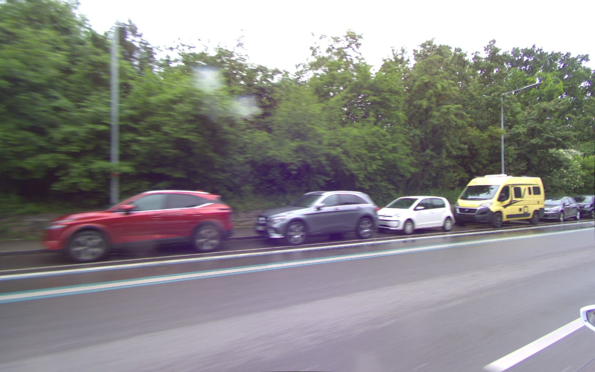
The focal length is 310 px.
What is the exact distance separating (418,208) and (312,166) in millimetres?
5323

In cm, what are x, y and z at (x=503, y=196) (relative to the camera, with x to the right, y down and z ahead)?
(997, 37, 1495)

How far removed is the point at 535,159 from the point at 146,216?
28473mm

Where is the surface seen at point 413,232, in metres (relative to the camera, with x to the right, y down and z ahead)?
(4.45, 1.66, 11.98)

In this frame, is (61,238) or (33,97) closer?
(61,238)

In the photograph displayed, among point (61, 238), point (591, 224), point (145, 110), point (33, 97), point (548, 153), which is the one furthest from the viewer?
point (548, 153)

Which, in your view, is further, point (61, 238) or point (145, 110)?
point (145, 110)

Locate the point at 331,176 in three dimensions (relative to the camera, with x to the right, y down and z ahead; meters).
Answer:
(1.67, -0.62, 16.19)

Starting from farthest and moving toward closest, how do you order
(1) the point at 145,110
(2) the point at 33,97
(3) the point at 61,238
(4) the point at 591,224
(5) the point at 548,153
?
(5) the point at 548,153 > (4) the point at 591,224 > (1) the point at 145,110 > (2) the point at 33,97 > (3) the point at 61,238

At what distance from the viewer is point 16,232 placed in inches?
368

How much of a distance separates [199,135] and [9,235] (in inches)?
249

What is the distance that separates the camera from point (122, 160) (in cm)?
1041

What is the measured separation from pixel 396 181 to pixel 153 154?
47.7ft

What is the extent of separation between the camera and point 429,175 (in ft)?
73.1

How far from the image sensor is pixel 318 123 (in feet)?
42.6

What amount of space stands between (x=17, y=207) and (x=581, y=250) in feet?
52.7

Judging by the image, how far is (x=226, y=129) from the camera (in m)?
12.0

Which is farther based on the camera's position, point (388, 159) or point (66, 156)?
point (388, 159)

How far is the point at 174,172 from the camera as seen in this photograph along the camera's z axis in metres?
10.4

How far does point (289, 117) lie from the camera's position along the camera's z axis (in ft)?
43.6

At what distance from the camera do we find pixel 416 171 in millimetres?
22831

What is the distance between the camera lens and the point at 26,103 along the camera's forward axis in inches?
361

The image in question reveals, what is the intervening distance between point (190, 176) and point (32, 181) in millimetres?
6207
